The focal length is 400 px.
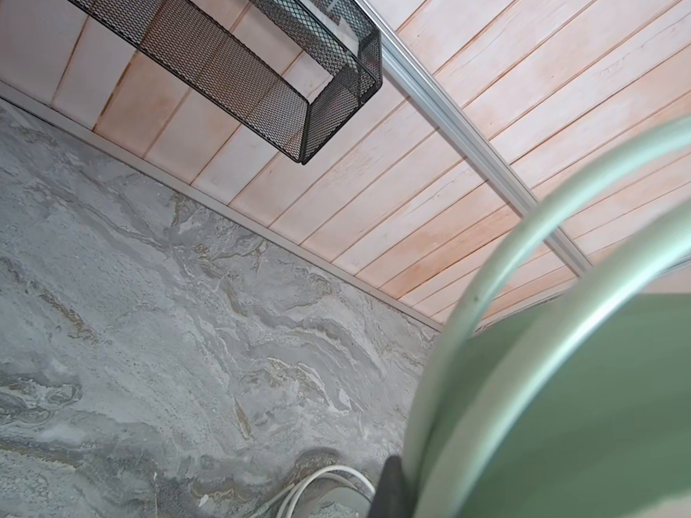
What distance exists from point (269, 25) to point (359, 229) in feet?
1.193

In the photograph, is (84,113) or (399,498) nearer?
(399,498)

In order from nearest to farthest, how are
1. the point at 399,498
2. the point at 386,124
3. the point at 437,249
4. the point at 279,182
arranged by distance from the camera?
the point at 399,498, the point at 386,124, the point at 279,182, the point at 437,249

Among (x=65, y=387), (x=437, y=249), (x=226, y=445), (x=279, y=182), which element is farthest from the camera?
(x=437, y=249)

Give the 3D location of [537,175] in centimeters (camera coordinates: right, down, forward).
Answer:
(33.9, -13.7, 64.7)

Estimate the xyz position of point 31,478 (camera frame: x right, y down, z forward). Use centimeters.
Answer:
(-28.3, 18.9, 43.0)

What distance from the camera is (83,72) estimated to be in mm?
567

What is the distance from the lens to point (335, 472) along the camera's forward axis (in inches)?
24.71

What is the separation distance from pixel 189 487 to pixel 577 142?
2.307ft

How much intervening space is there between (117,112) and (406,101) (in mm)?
399

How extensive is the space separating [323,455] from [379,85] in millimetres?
506

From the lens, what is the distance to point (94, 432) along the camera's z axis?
0.473 meters

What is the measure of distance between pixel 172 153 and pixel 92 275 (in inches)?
8.34

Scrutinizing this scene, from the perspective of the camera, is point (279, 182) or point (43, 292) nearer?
point (43, 292)

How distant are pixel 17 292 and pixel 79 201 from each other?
126 millimetres

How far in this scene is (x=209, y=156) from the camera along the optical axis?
65.8 centimetres

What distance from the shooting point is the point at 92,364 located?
49.6 cm

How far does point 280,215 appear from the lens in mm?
747

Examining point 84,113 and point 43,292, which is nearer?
point 43,292

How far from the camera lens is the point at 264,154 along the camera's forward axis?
2.128 ft

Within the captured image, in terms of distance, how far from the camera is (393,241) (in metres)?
0.795

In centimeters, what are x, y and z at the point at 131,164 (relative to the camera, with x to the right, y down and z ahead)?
(-30.2, -12.9, 63.9)

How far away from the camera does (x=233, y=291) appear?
2.118 feet
